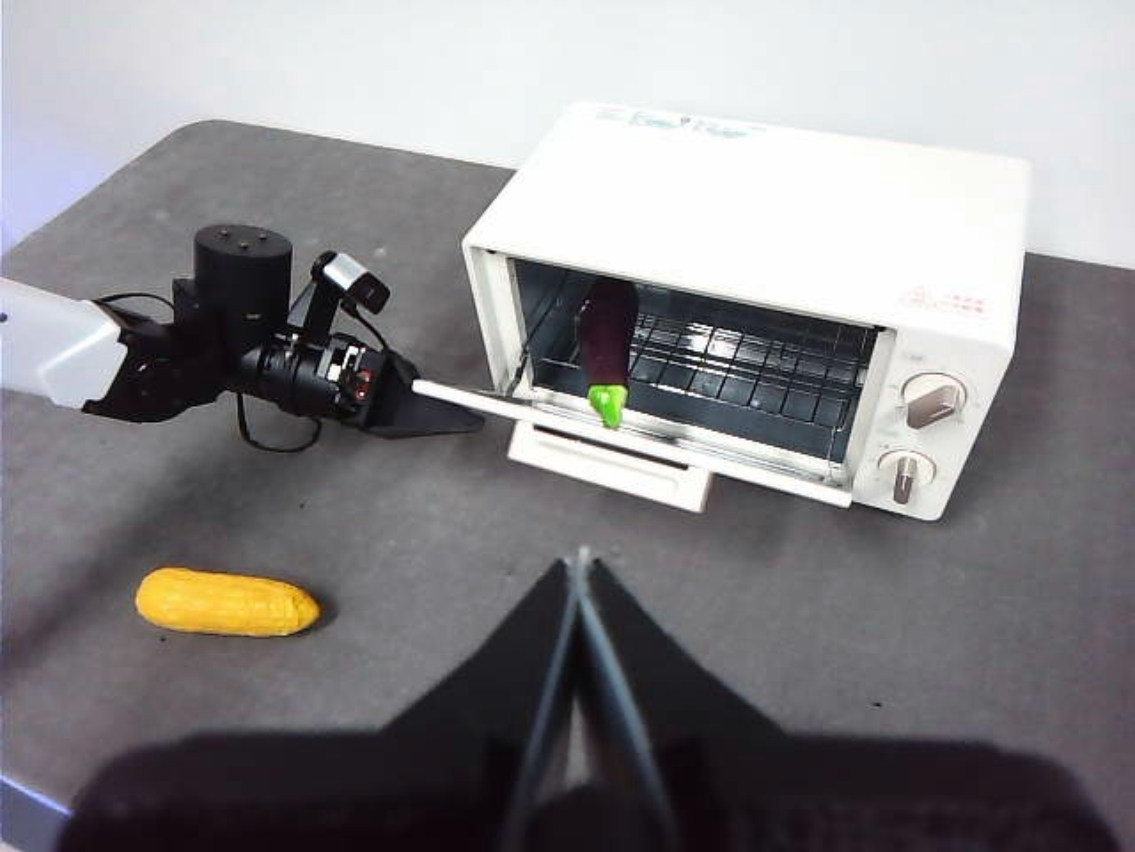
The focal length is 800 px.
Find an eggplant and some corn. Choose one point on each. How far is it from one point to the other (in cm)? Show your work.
Eggplant: pixel (605, 329), depth ~ 60.5 cm
Corn: pixel (180, 599), depth ~ 56.4 cm
Offset in the image plane ~ 35.8 cm
Depth offset = 60.5 - 56.4 = 4.1 cm
Distance = sqrt(offset in the image plane**2 + depth offset**2) = sqrt(35.8**2 + 4.1**2) = 36.0 cm
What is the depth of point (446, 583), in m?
0.605
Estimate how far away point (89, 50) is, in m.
1.081
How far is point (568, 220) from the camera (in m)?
0.561
